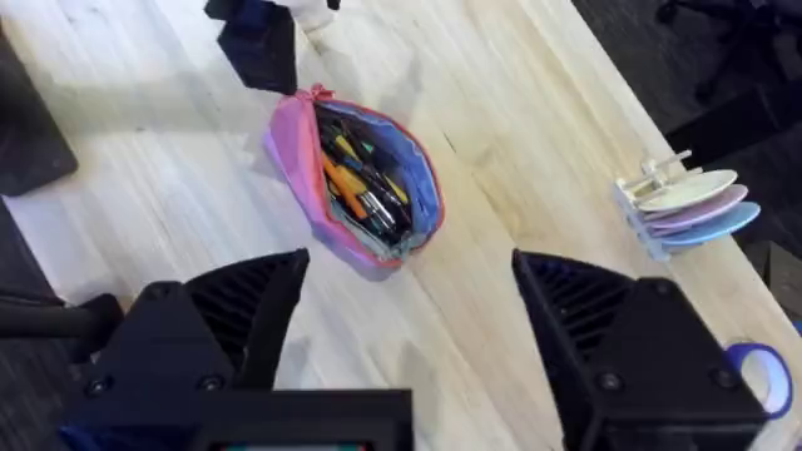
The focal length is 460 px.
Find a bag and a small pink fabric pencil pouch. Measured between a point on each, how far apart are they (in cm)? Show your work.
Bag: pixel (348, 204), depth: about 49.9 cm
Small pink fabric pencil pouch: pixel (293, 145), depth: about 47.5 cm
Gap in the image plane: about 8.1 cm
Depth gap = 49.9 - 47.5 = 2.4 cm
Distance = sqrt(gap in the image plane^2 + depth gap^2) = sqrt(8.1^2 + 2.4^2) = 8.4 cm
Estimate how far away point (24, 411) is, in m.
1.118
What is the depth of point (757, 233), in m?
1.863
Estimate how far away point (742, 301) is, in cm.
65.2
